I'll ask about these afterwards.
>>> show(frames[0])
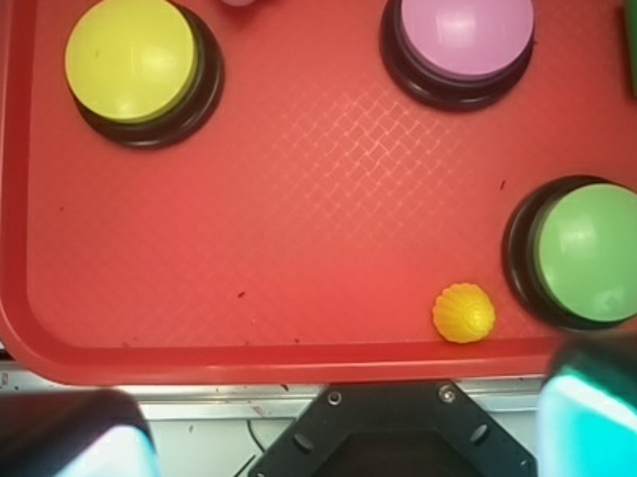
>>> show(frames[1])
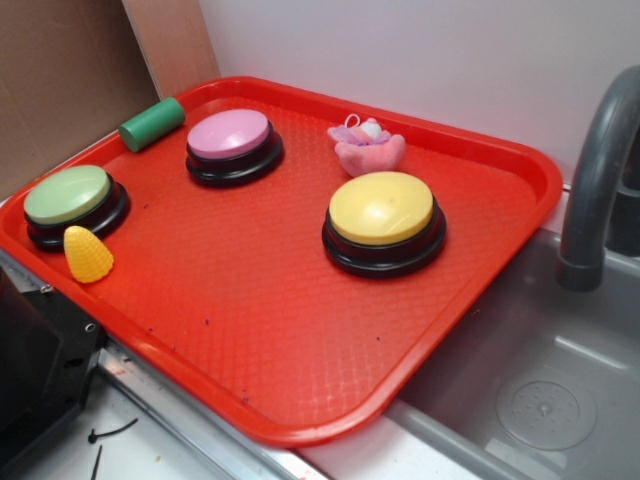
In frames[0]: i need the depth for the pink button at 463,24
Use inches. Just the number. 10.7
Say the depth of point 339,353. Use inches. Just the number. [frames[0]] 11.5
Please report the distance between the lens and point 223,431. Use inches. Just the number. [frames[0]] 11.8
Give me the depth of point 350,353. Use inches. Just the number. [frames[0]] 11.5
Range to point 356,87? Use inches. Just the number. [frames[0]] 12.1
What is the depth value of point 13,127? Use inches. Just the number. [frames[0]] 12.1
